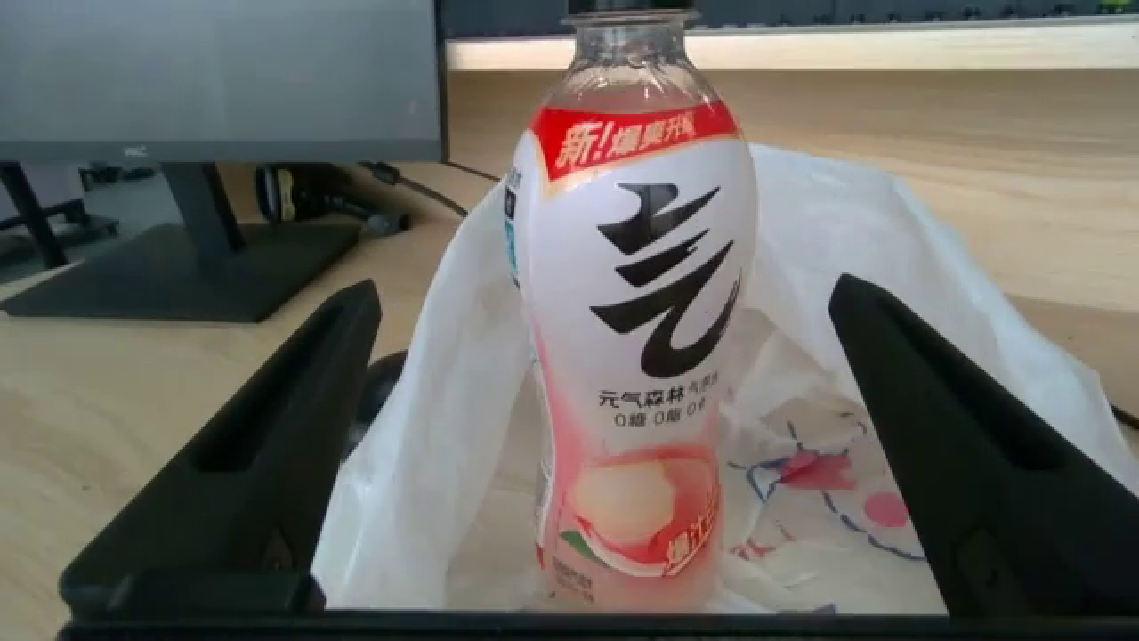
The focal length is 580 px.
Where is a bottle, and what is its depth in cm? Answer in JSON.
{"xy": [630, 184], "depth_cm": 12.7}
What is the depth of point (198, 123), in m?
0.442
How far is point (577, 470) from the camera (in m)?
0.174
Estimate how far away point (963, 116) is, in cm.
38.0
